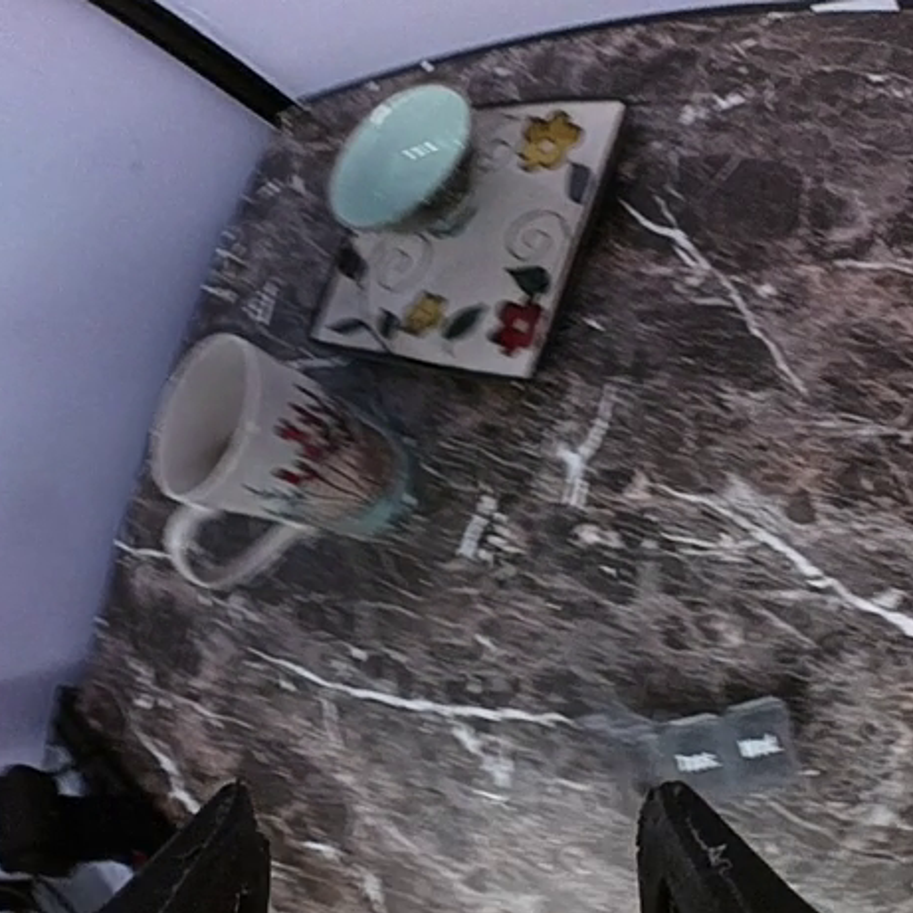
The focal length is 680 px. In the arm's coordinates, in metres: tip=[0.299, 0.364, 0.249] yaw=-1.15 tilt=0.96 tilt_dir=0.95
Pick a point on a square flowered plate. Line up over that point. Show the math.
Square flowered plate: pixel (466, 298)
Going straight down, the gripper lands at: (747, 734)
Offset right in the picture: about -0.145 m
Offset up in the picture: about 0.269 m
Picture right, in the arm's axes = (cos(yaw), sin(yaw)) = (cos(-1.15), sin(-1.15)) = (0.408, -0.913)
Picture up, in the arm's axes = (-sin(yaw), cos(yaw)) = (0.913, 0.408)
Move = offset right * picture right + offset up * picture up = -0.145 * (0.408, -0.913) + 0.269 * (0.913, 0.408) = (0.186, 0.242) m
Target = tip + move = (0.299, 0.364) + (0.186, 0.242) = (0.485, 0.606) m
Length of the move = sqrt(0.186^2 + 0.242^2) = 0.305 m
Already lined up (within 0.02 m)? 0.305 >= 0.02, so no
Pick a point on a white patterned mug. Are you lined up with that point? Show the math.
White patterned mug: pixel (252, 440)
Going straight down, the gripper lands at: (747, 734)
Offset right in the picture: about -0.191 m
Offset up in the picture: about 0.141 m
Picture right, in the arm's axes = (cos(yaw), sin(yaw)) = (cos(-1.15), sin(-1.15)) = (0.408, -0.913)
Picture up, in the arm's axes = (-sin(yaw), cos(yaw)) = (0.913, 0.408)
Move = offset right * picture right + offset up * picture up = -0.191 * (0.408, -0.913) + 0.141 * (0.913, 0.408) = (0.051, 0.232) m
Target = tip + move = (0.299, 0.364) + (0.051, 0.232) = (0.350, 0.596) m
Length of the move = sqrt(0.051^2 + 0.232^2) = 0.238 m
Lined up (within 0.02 m)? 0.238 >= 0.02, so no
